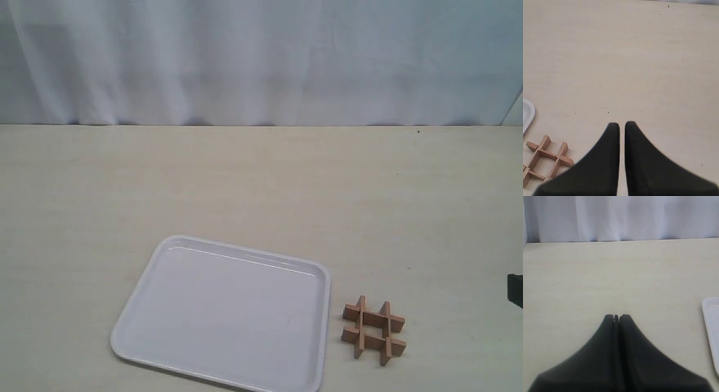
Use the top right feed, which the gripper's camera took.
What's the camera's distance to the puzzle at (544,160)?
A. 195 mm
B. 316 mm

B

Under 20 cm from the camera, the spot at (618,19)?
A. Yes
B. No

B

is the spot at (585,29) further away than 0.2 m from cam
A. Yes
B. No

A

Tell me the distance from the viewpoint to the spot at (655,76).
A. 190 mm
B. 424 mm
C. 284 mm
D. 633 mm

B

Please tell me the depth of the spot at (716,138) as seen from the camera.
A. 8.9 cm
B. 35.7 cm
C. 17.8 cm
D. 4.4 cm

B

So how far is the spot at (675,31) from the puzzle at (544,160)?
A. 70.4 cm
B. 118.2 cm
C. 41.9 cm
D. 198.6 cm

C

